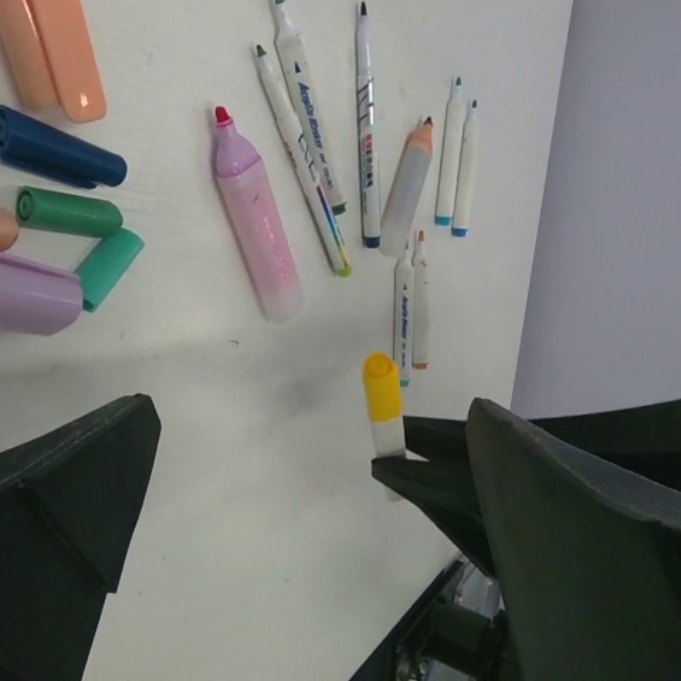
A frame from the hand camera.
Is the green cap at (41,209)'s pixel x-coordinate less than half the image width?
(1) no
(2) yes

(2) yes

To set a sponge in the same half of the image as the dark blue cap at (29,145), should the robot put it in the left or right half?
(1) left
(2) right

(1) left

If this image were projected onto a see-through screen, is the green cap at (41,209) on the right or left for viewers on the projector's side?
(1) right
(2) left

(2) left

If a laser pointer's dot moved from the dark blue cap at (29,145) to the yellow cap at (382,375) on a screen displaying this picture, would it travel left or right?
(1) right
(2) left

(1) right

